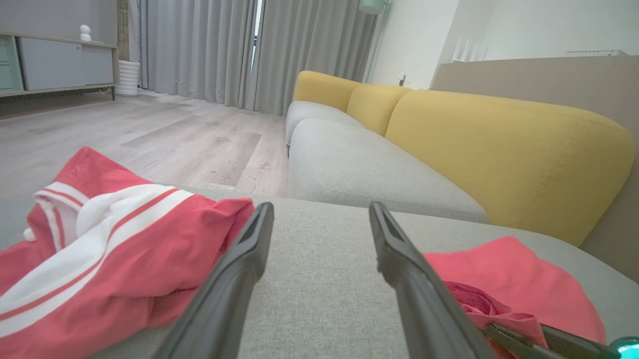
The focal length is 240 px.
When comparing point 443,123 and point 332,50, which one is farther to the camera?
point 332,50

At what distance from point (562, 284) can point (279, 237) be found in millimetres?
317

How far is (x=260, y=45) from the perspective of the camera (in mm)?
3090

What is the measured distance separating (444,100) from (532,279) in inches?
43.02

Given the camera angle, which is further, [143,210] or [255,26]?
[255,26]

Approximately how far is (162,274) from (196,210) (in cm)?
4.7

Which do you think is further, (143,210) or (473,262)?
(473,262)

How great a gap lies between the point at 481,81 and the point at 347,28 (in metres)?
2.425

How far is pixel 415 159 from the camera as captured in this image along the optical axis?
1.067m

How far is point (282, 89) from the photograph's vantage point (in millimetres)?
3346

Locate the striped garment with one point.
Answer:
(100, 249)

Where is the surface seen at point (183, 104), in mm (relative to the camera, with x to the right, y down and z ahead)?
(-1517, -963, 2697)

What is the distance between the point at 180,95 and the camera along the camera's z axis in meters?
3.176

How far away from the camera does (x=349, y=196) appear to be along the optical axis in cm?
61.9

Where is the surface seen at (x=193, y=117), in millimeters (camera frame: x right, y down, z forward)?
(-1199, -699, 2299)

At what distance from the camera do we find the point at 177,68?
10.067 feet

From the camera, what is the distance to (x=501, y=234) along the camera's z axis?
49.3cm

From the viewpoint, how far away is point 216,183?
3.914 feet
